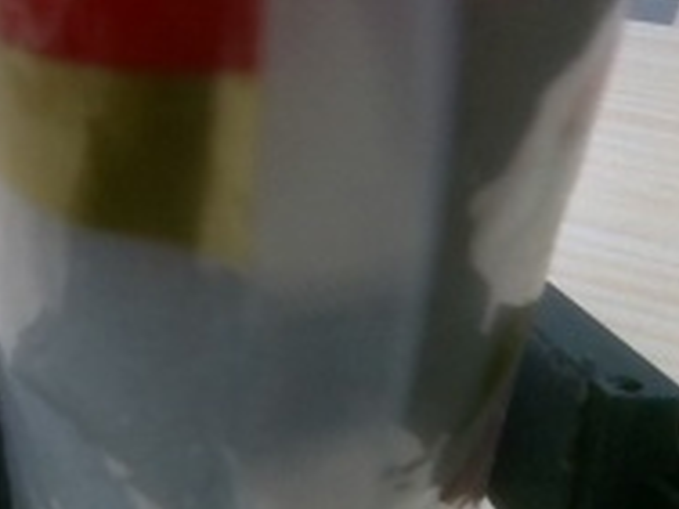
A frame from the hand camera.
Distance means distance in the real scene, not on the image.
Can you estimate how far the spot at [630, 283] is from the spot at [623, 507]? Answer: Roughly 191 millimeters.
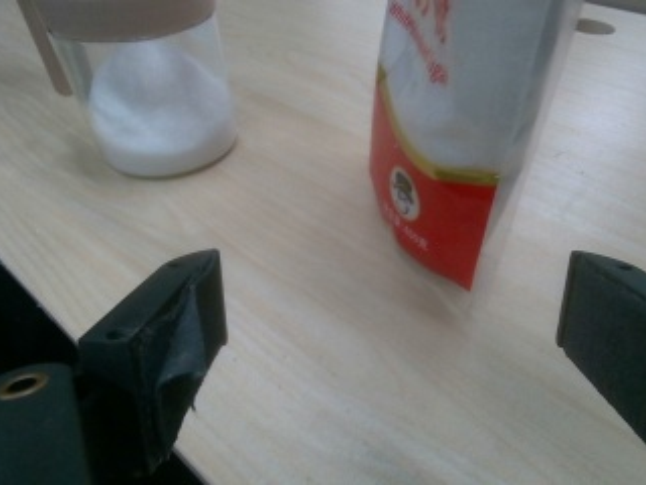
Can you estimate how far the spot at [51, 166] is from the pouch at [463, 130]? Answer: Roughly 239 millimeters.
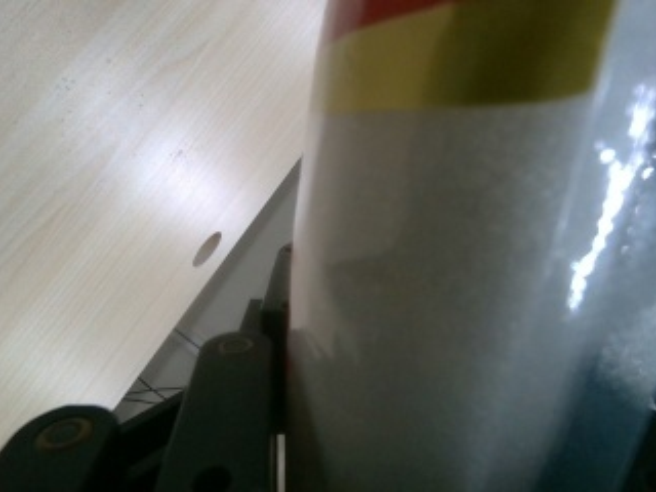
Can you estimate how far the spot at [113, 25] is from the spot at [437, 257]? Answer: Roughly 224 millimeters.
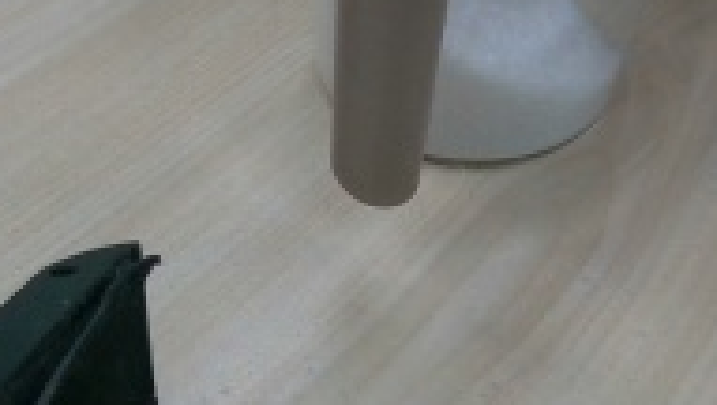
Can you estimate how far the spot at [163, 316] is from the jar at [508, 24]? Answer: Roughly 93 millimeters.
